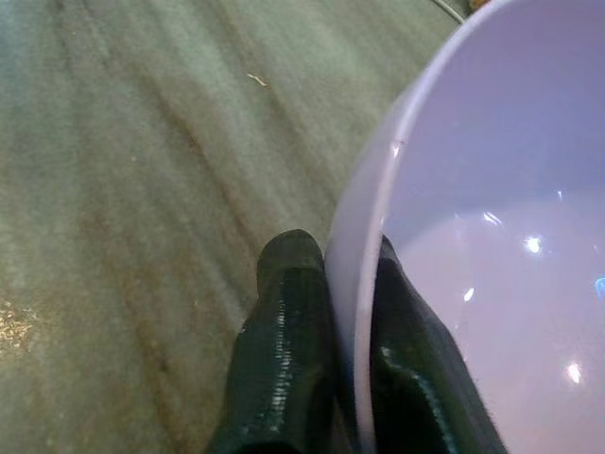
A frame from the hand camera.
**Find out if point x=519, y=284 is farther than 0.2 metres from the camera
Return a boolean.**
false

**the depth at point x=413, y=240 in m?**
It's 0.122 metres away.

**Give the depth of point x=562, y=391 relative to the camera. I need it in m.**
Roughly 0.129 metres from the viewpoint.

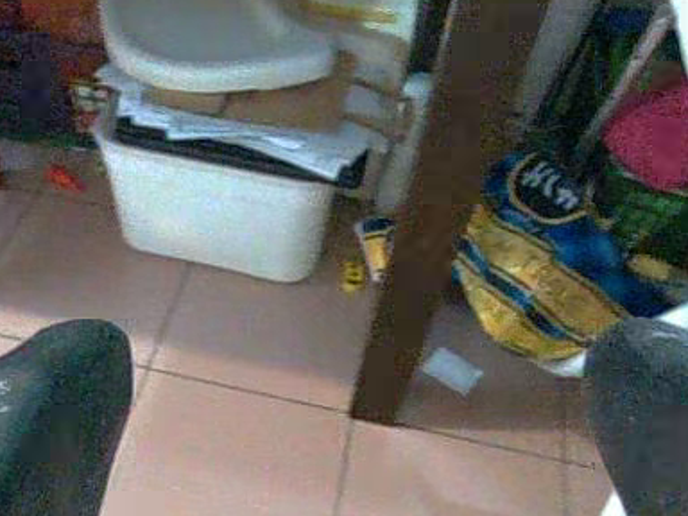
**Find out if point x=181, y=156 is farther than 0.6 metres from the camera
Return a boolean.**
true

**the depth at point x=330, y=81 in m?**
It's 0.982 metres away.

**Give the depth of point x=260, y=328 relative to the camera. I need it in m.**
Roughly 1.017 metres from the viewpoint.

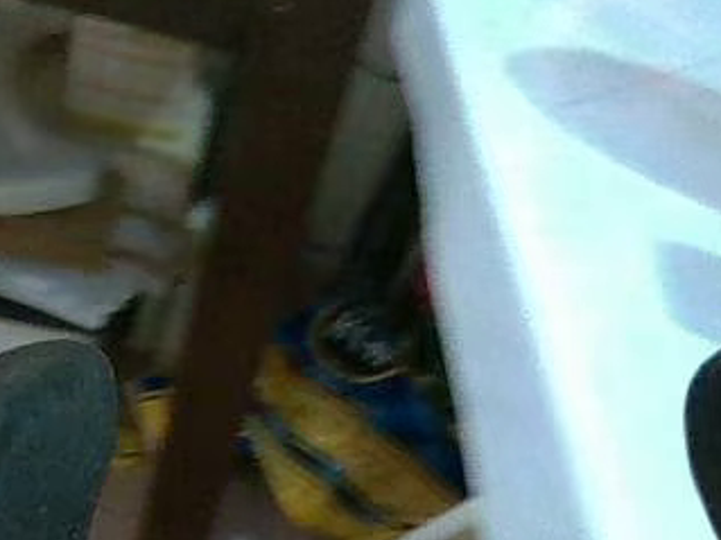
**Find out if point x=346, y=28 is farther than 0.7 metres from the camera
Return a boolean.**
false

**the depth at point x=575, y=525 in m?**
It's 0.168 metres away.

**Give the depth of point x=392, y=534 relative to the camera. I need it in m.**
Roughly 0.853 metres from the viewpoint.

